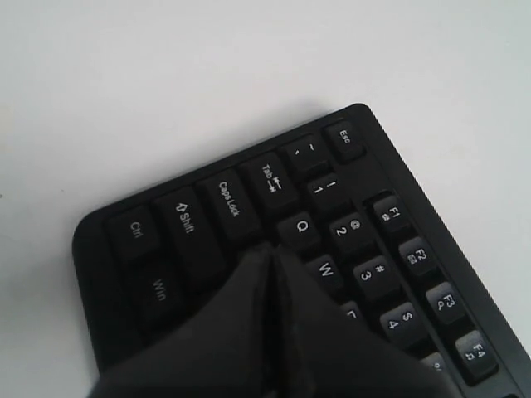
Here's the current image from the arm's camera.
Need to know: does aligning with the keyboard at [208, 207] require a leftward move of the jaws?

yes

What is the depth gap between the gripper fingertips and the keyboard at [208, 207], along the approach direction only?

50 mm along the approach axis.

